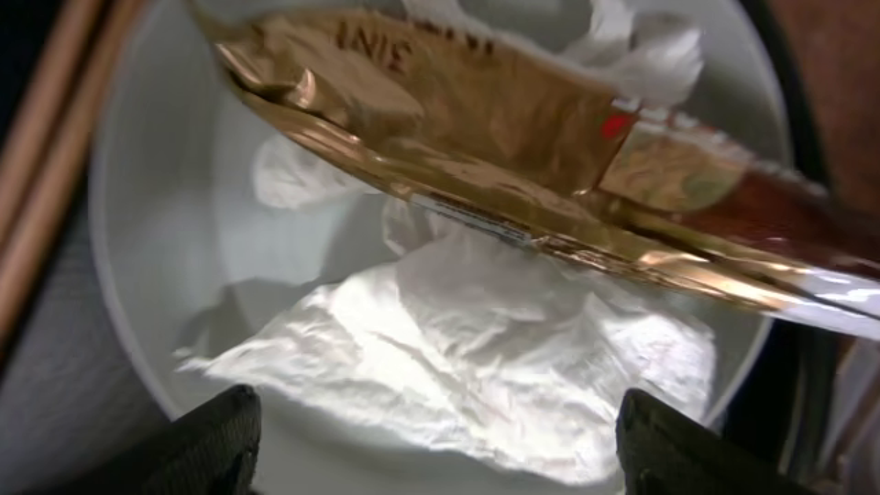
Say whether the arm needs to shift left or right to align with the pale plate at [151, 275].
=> Left.
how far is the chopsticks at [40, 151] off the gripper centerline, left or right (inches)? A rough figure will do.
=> 5 inches left.
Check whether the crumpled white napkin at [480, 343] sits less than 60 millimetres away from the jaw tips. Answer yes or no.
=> Yes.
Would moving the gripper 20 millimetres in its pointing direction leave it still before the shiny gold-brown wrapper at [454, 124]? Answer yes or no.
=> Yes.
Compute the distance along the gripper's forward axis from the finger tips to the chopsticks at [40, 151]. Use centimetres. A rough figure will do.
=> 7 centimetres.
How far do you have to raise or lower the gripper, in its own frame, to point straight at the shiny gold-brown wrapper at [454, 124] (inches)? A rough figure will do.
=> 2 inches up.
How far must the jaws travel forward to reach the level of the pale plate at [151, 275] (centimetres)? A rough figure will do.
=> 4 centimetres.
